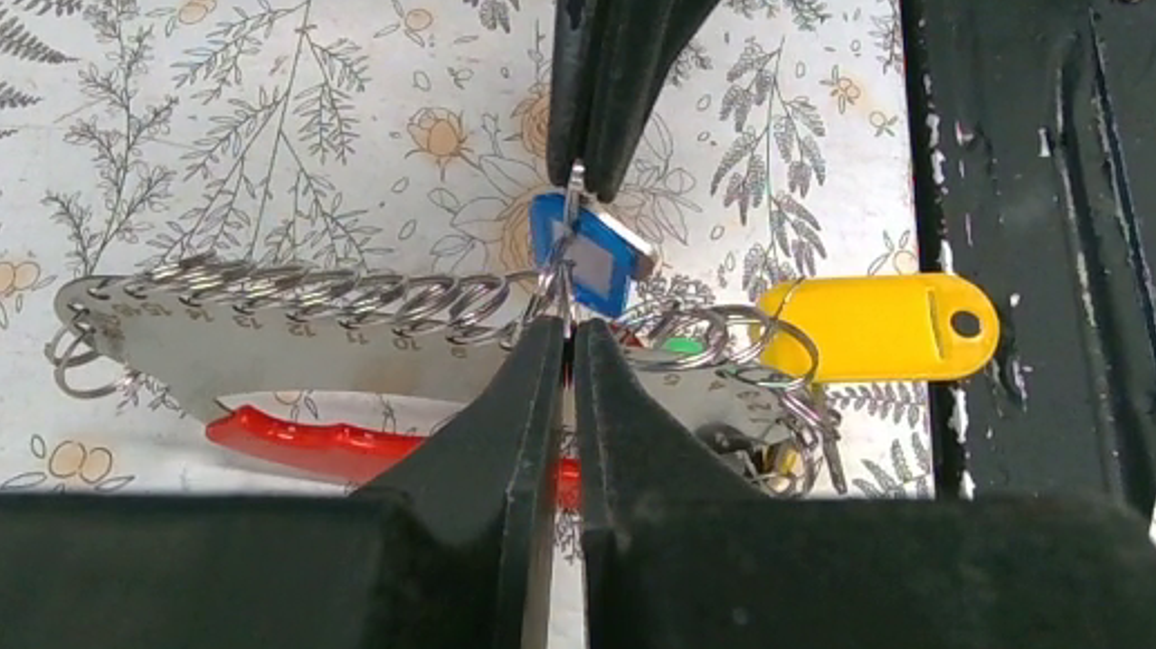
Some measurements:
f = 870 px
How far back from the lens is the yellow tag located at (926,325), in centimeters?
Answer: about 17 centimeters
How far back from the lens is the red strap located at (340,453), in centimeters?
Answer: about 19 centimeters
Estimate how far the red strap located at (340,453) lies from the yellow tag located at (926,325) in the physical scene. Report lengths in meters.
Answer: about 0.13 meters
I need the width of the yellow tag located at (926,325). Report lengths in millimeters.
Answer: about 20 millimeters
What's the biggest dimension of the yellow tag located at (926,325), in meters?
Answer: about 0.04 meters
